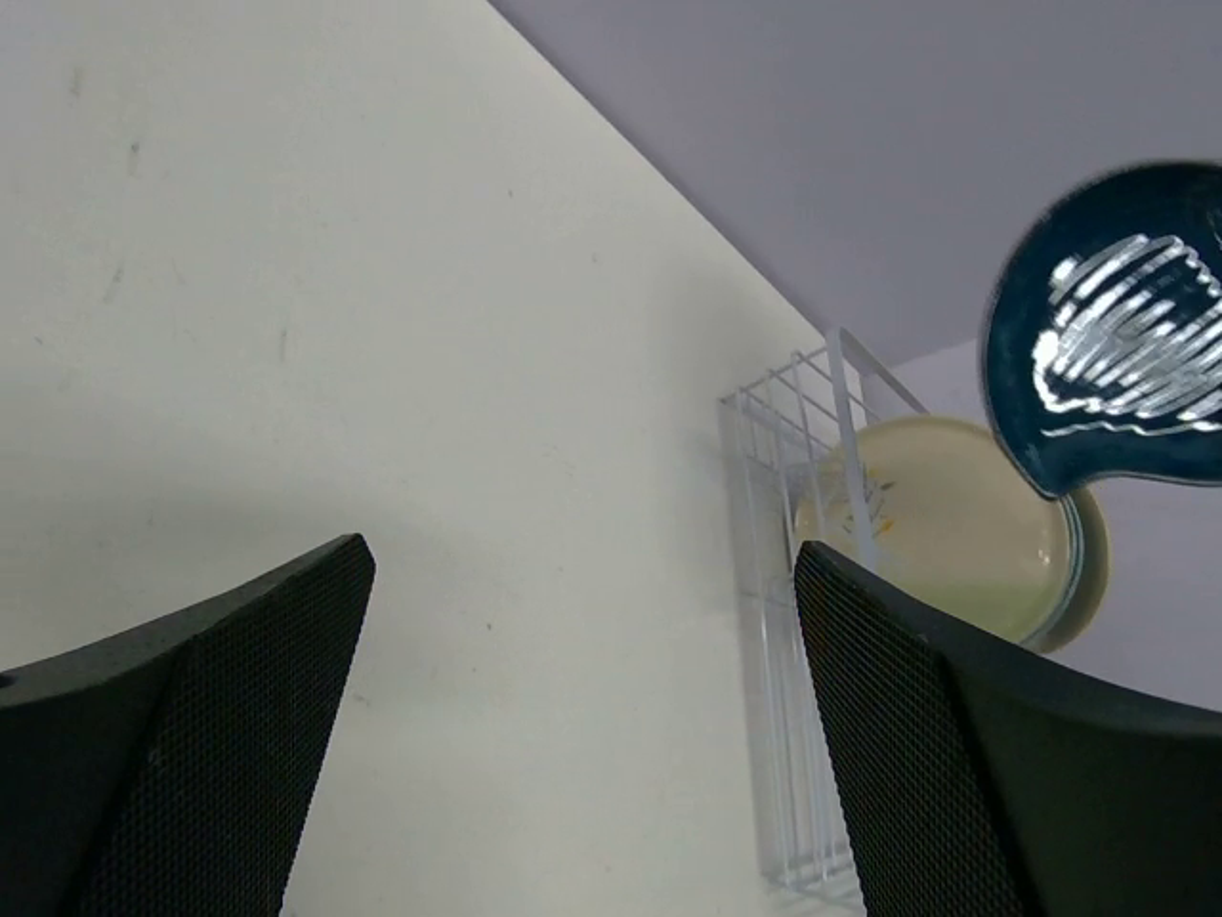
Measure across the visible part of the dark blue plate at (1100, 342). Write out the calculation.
Real span: about 13.9 cm
Edge pixels: (1101, 180), (1101, 476)
Span in pixels = 476 - 180 = 296 px
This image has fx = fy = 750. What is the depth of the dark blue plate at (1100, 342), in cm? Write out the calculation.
Distance from the camera = focal length * real span / span in pixels = 750 * 13.9 / 296 = 35.2 cm
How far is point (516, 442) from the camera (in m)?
0.410
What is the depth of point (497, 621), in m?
0.367
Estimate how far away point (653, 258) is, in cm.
59.1
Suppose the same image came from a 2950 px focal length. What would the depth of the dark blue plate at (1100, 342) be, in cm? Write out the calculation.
Distance from the camera = focal length * real span / span in pixels = 2950 * 13.9 / 296 = 138.5 cm
